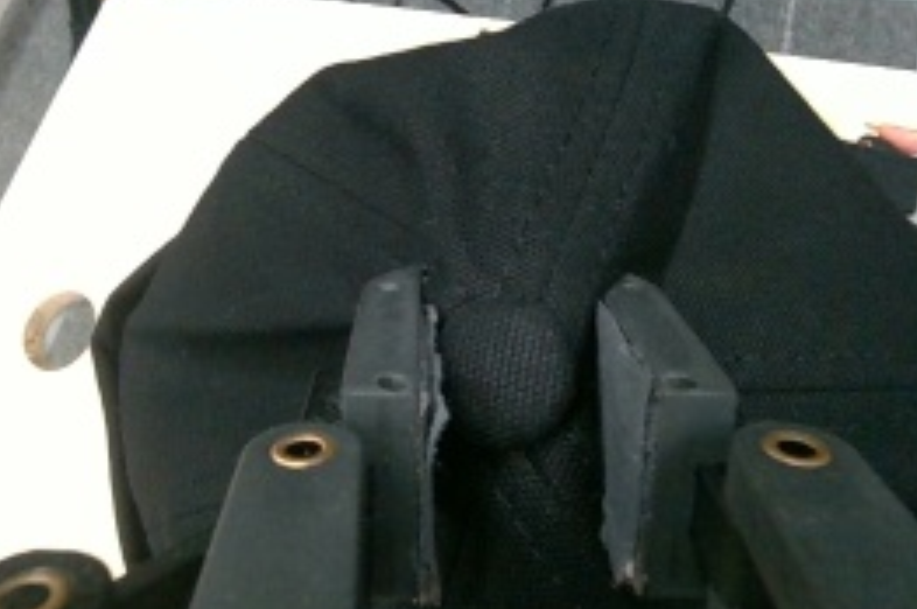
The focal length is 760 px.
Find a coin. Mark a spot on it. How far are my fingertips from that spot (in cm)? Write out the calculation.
Where the fingertips would meet: pixel (492, 337), depth ≈ 11.4 cm
Coin: pixel (57, 330), depth ≈ 45.2 cm
Forward = object depth - fingertip depth = 45.2 - 11.4 = 33.8 cm
Right of the fingertips ≈ -23.0 cm
Down from the fingertips ≈ 1.8 cm
Distance = √(forward² + right² + down²) = √(33.8² + (-23.0)² + 1.8²) = 40.9 cm
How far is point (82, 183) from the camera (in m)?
0.486
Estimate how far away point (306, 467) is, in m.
0.072
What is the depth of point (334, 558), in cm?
6.1
